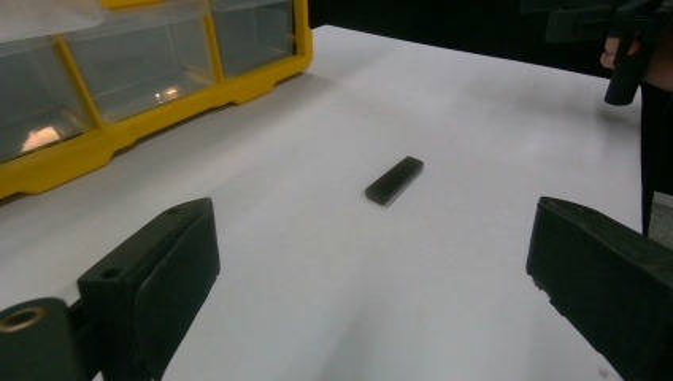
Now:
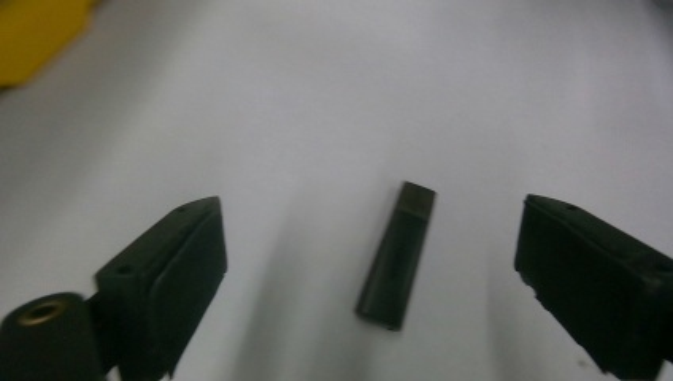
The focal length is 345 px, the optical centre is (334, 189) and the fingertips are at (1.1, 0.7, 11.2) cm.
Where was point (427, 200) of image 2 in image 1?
[417, 164]
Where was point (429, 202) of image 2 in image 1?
[418, 165]
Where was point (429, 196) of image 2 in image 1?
[419, 163]
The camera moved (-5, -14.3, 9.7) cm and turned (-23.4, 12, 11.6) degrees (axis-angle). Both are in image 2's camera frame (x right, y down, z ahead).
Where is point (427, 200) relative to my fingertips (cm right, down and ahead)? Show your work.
In image 1: (417, 164)
Lens distortion: small
Without the rotation = (417, 164) rotated by (23.4, -12, -11.6) degrees = (326, 1)
Shift in y = 1 − 200 = -199 px
Pixels from centre = 1 − 189 = -188 px
Depth = (focal length × move down − pixels from centre × move ahead) ÷ shift = (345 × (-14.3) − (-188) × 9.7) ÷ (-199) = (-4933.5 − (-1823.6)) ÷ (-199) = -3109.9 ÷ (-199) = 15.6 cm
Right of the camera = (x − centre x) × depth ÷ focal length = (427 − 334) × 15.6 ÷ 345 = 4.2 cm
Down from the camera = (y − centre y) × depth ÷ focal length = (200 − 189) × 15.6 ÷ 345 = 0.5 cm
Offset = (right, down, depth) − fingertips = (4.2, 0.5, 15.6) − (1.1, 0.7, 11.2) = (3.1, -0.2, 4.4) cm
Between the fingers? no
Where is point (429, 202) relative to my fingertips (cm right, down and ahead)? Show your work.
In image 1: (418, 165)
Lens distortion: small
Without the rotation = (418, 165) rotated by (23.4, -12, -11.6) degrees = (327, 2)
Shift in y = 2 − 202 = -200 px
Pixels from centre = 2 − 189 = -187 px
Depth = (focal length × move down − pixels from centre × move ahead) ÷ shift = (345 × (-14.3) − (-187) × 9.7) ÷ (-200) = (-4933.5 − (-1813.9)) ÷ (-200) = -3119.6 ÷ (-200) = 15.6 cm
Right of the camera = (x − centre x) × depth ÷ focal length = (429 − 334) × 15.6 ÷ 345 = 4.3 cm
Down from the camera = (y − centre y) × depth ÷ focal length = (202 − 189) × 15.6 ÷ 345 = 0.6 cm
Offset = (right, down, depth) − fingertips = (4.3, 0.6, 15.6) − (1.1, 0.7, 11.2) = (3.2, -0.1, 4.4) cm
Between the fingers? no
